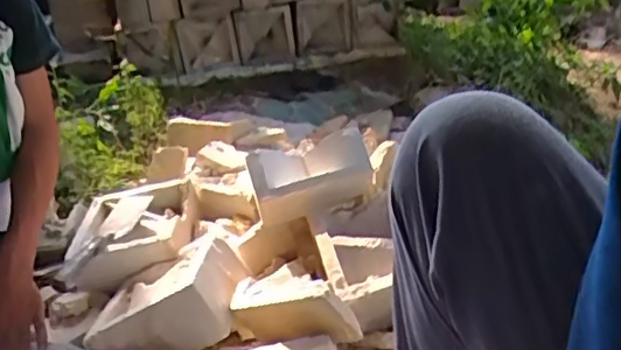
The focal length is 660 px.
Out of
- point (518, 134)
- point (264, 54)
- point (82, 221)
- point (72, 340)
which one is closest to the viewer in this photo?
point (518, 134)

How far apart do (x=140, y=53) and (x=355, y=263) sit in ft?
5.700

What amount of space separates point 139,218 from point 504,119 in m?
0.868

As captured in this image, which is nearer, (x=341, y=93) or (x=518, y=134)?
(x=518, y=134)

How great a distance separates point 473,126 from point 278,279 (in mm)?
599

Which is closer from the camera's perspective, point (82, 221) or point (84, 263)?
point (84, 263)

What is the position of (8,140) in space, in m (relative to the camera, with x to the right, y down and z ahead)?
(-0.476, -0.054, 1.042)

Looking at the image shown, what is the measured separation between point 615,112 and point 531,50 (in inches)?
13.92

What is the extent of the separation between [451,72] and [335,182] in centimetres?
99.1

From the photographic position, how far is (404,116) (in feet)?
6.648

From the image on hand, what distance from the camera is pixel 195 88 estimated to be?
2.436 meters

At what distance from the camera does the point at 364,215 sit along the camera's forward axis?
44.51 inches

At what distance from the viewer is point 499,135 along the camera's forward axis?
0.480 meters

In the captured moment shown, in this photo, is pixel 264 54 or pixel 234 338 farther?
pixel 264 54

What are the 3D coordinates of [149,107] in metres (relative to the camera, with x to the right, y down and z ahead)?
(-0.528, -0.221, 2.173)

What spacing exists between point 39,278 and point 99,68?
47.28 inches

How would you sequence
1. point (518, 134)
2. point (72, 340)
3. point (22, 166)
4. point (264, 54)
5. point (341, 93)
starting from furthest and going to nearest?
point (264, 54), point (341, 93), point (22, 166), point (72, 340), point (518, 134)

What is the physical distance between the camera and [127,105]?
207.9 centimetres

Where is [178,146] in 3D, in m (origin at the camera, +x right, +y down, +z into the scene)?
(-0.320, -0.069, 1.596)

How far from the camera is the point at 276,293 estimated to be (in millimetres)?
995

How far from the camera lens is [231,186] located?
1328 mm

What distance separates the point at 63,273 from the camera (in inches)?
42.47

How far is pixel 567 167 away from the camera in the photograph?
46.8cm
